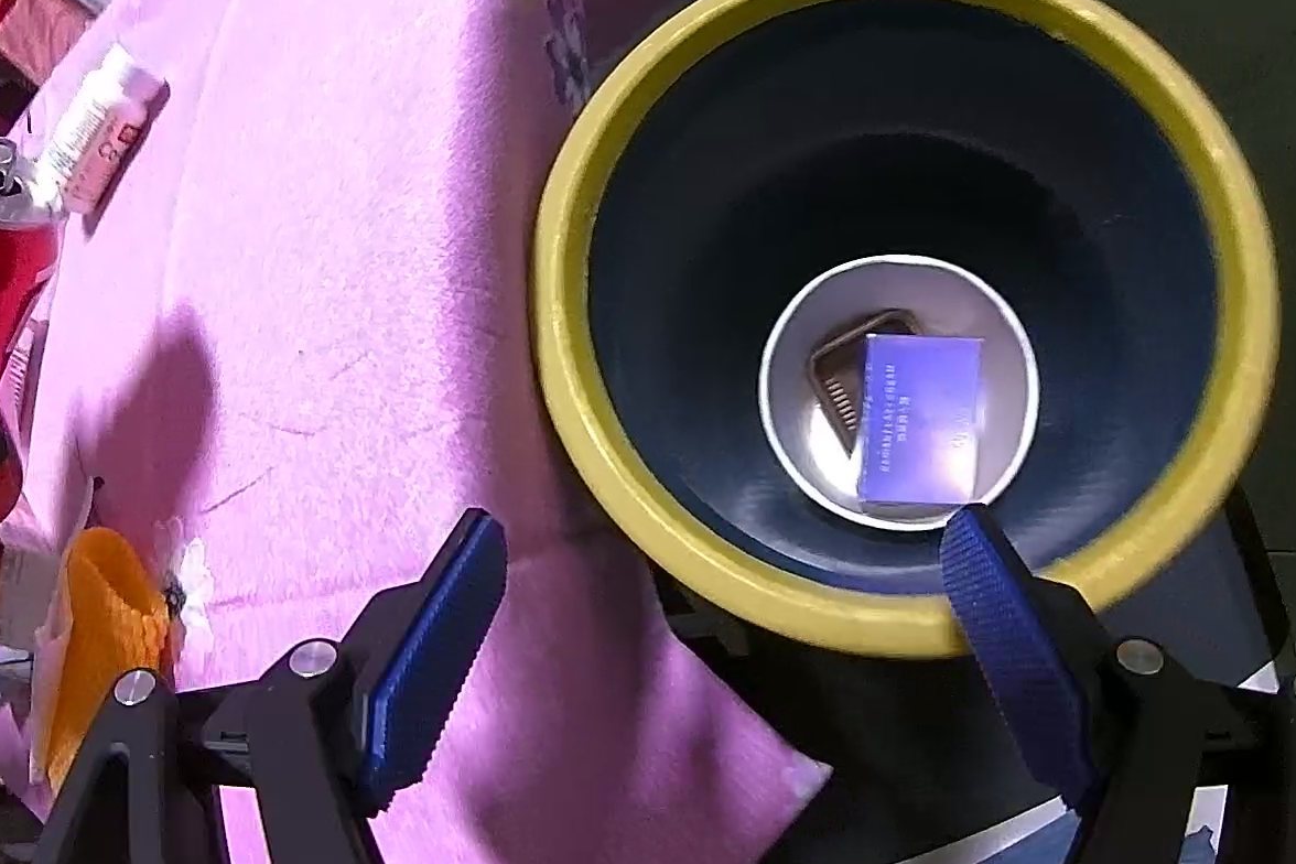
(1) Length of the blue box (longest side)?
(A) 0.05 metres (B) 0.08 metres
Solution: B
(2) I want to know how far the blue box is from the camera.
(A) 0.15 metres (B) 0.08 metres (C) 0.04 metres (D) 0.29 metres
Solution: D
